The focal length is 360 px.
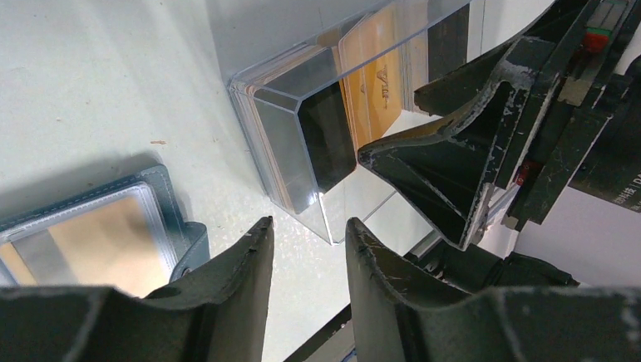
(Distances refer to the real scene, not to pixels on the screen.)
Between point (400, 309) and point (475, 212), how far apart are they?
12.1 centimetres

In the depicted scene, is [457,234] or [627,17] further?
[457,234]

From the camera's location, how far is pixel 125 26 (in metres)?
0.151

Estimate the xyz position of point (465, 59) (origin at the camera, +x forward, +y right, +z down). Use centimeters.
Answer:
(28.9, 11.6, -9.8)

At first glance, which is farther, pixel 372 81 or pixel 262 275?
pixel 372 81

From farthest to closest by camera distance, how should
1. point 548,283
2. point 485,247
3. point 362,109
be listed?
point 485,247, point 548,283, point 362,109

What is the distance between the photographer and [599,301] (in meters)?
0.034

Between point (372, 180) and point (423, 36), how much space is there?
0.127 meters

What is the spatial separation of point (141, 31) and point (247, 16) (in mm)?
55

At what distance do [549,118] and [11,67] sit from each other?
20.5cm

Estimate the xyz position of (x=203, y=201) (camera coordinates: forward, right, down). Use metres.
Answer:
(0.209, -0.069, 0.012)

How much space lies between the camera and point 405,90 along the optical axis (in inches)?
11.23

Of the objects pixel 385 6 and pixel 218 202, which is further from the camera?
pixel 385 6

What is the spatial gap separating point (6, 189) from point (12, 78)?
0.045 meters

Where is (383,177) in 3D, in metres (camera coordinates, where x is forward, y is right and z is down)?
(0.209, 0.037, -0.002)

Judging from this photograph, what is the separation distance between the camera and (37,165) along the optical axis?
0.481ft

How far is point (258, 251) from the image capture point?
4.16 inches

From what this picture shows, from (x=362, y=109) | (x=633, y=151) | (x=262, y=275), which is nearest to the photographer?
(x=262, y=275)

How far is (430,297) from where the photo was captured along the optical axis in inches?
2.76

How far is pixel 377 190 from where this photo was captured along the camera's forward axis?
0.332 meters

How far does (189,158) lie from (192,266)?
2.28 inches

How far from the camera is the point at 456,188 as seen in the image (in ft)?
0.569

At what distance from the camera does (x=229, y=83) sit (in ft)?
0.628
